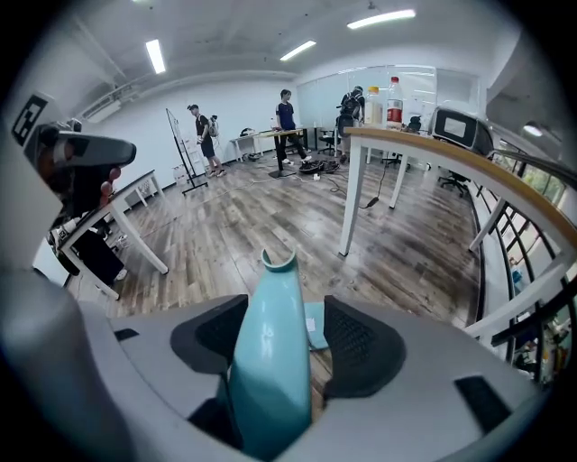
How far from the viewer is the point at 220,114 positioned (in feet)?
10.525

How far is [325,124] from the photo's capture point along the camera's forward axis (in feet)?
12.068

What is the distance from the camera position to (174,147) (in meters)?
3.008

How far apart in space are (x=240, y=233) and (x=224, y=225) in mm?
295

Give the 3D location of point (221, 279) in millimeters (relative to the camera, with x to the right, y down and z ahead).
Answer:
(-479, 353, 890)

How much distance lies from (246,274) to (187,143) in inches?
174.02

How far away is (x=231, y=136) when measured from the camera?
3.741m

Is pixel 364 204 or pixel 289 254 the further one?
pixel 364 204

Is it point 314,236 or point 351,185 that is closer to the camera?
point 351,185

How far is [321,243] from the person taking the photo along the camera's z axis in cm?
103.6

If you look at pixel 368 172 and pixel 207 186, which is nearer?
pixel 368 172

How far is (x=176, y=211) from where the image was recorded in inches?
76.27

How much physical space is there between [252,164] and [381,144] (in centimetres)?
362.9

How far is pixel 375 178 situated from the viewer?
1921 mm

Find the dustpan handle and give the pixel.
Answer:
[268,361]

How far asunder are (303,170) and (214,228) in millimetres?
1680

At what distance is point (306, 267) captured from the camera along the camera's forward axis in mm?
890

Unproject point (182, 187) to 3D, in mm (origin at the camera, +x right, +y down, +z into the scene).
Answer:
(-2914, -1174, 3132)
